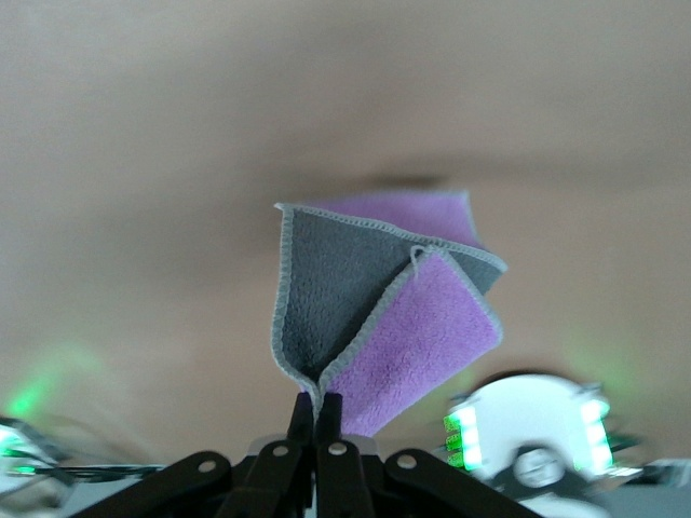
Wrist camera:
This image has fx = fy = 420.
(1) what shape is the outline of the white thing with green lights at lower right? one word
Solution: Round
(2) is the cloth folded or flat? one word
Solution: Folded
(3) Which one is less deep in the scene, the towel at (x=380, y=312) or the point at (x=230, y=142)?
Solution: the towel at (x=380, y=312)
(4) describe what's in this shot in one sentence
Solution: A black gripper holds up a purple and grey cloth against a plain beige background, with white devices lit by green lights at the lower left and right.
